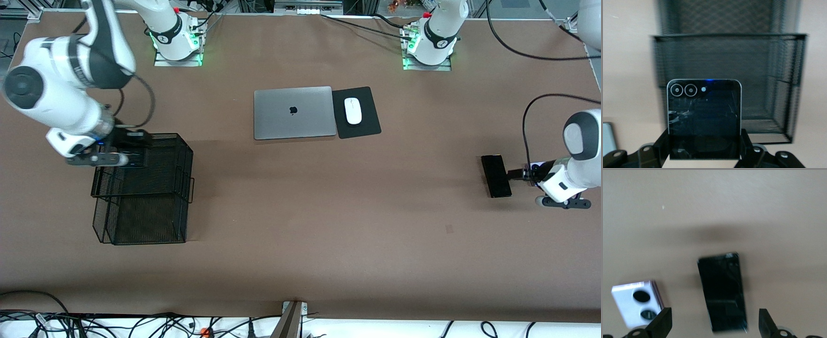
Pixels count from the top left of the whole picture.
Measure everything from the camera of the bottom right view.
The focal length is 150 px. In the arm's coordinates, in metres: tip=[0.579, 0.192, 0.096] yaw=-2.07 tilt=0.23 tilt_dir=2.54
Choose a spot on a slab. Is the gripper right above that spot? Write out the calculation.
Slab: pixel (723, 292)
Spot straight below the gripper: (720, 274)
Offset right in the image ~ 0.004 m
Offset up in the image ~ -0.035 m
Image right, in the arm's axes = (cos(yaw), sin(yaw)) = (cos(-2.07), sin(-2.07)) = (-0.479, -0.878)
Image up, in the arm's axes = (-sin(yaw), cos(yaw)) = (0.878, -0.479)
Move = offset right * image right + offset up * image up = 0.004 * (-0.479, -0.878) + (-0.035) * (0.878, -0.479) = (-0.033, 0.013) m
Goal = tip + move = (0.579, 0.192) + (-0.033, 0.013) = (0.546, 0.205) m
Length of the move = sqrt((-0.033)**2 + 0.013**2) = 0.035 m
Lined up (within 0.02 m)? 0.035 >= 0.02, so no
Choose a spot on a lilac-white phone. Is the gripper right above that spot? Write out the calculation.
Lilac-white phone: pixel (636, 303)
Spot straight below the gripper: (720, 274)
Offset right in the image ~ -0.152 m
Offset up in the image ~ -0.051 m
Image right, in the arm's axes = (cos(yaw), sin(yaw)) = (cos(-2.07), sin(-2.07)) = (-0.479, -0.878)
Image up, in the arm's axes = (-sin(yaw), cos(yaw)) = (0.878, -0.479)
Move = offset right * image right + offset up * image up = -0.152 * (-0.479, -0.878) + (-0.051) * (0.878, -0.479) = (0.028, 0.158) m
Goal = tip + move = (0.579, 0.192) + (0.028, 0.158) = (0.607, 0.350) m
Length of the move = sqrt(0.028**2 + 0.158**2) = 0.160 m
Lined up (within 0.02 m)? 0.160 >= 0.02, so no
